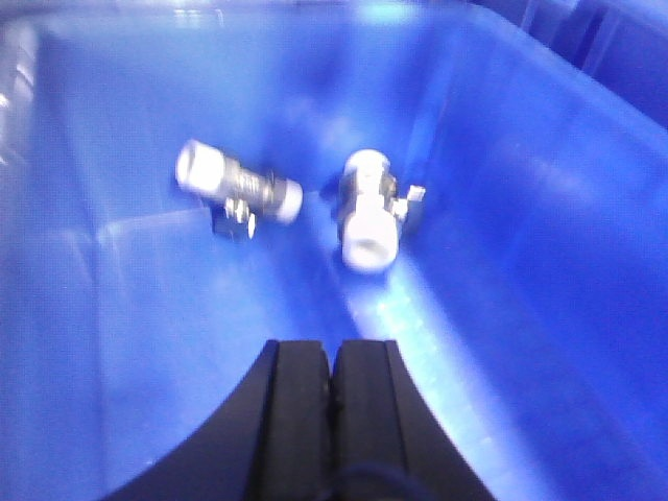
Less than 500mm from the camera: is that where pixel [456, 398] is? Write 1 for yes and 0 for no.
1
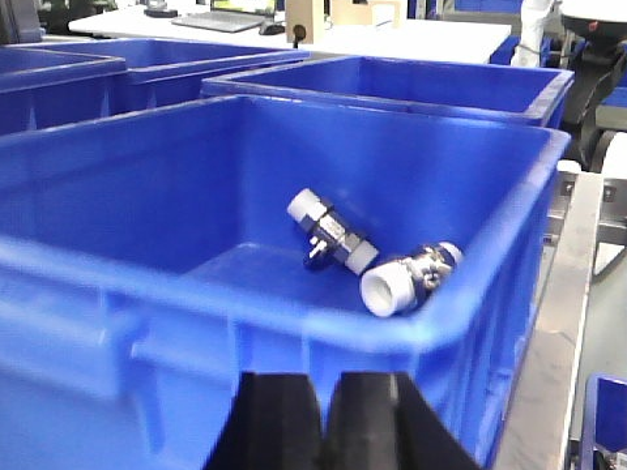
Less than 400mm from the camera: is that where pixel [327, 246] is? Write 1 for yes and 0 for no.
0
